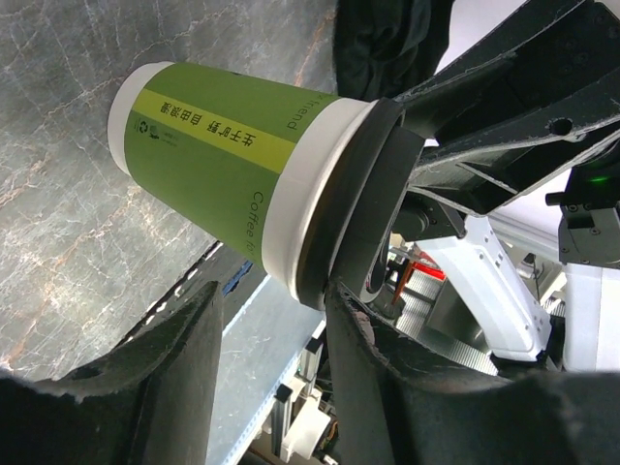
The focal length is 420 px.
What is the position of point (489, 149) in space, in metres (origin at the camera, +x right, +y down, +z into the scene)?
(0.085, -0.039, 0.205)

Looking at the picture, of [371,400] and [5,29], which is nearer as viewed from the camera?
[371,400]

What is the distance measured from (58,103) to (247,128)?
77 millimetres

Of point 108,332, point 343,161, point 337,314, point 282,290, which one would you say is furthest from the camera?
point 282,290

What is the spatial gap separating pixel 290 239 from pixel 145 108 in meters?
0.087

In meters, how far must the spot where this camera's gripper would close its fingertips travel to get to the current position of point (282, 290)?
0.380

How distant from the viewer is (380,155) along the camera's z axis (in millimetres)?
141

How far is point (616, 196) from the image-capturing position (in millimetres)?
303

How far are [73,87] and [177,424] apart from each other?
143 mm

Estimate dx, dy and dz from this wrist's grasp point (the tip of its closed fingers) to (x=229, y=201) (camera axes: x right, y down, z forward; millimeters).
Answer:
(-16, -30, 1)

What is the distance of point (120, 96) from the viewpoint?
0.177 m

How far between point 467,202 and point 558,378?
221mm

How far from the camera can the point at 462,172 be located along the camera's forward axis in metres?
0.223

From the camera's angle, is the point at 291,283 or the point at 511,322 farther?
the point at 511,322

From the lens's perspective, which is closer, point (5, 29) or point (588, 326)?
point (5, 29)

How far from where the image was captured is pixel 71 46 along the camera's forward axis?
0.498 ft

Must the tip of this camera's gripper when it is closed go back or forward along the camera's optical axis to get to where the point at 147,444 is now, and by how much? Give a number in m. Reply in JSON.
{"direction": "back", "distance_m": 0.089}

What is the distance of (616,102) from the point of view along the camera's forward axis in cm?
19.1

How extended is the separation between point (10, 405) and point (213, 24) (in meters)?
0.223

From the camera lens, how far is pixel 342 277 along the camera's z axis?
141 millimetres

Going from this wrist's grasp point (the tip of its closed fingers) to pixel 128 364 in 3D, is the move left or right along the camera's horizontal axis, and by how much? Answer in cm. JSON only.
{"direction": "left", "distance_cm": 1.9}

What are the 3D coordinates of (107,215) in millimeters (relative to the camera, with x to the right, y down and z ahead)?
(-103, -9, 205)

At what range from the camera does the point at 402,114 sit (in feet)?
0.515

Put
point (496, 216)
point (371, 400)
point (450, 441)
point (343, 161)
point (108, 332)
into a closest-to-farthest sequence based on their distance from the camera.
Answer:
point (450, 441)
point (371, 400)
point (343, 161)
point (108, 332)
point (496, 216)

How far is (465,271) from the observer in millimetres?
429

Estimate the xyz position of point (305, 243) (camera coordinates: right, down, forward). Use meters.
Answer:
(-0.002, 0.004, 0.137)

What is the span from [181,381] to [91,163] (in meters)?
0.141
